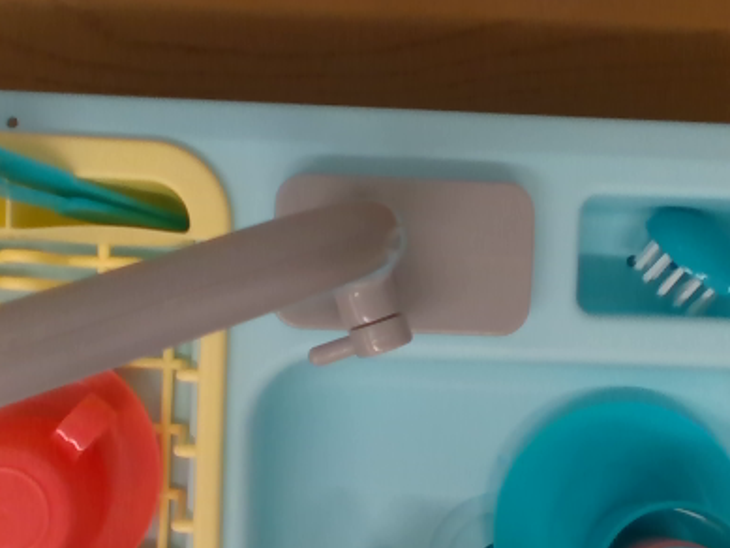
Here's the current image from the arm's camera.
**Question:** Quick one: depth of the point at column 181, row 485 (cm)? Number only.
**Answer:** 43.2

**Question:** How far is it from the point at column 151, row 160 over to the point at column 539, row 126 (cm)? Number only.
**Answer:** 13.1

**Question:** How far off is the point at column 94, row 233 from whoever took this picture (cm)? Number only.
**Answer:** 38.4

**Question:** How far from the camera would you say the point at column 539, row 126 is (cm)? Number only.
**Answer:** 39.3

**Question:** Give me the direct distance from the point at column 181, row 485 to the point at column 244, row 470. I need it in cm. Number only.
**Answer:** 5.9

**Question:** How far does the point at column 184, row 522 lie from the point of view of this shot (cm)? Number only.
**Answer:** 37.5

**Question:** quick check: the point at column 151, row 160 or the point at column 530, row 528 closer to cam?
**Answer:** point at column 151, row 160

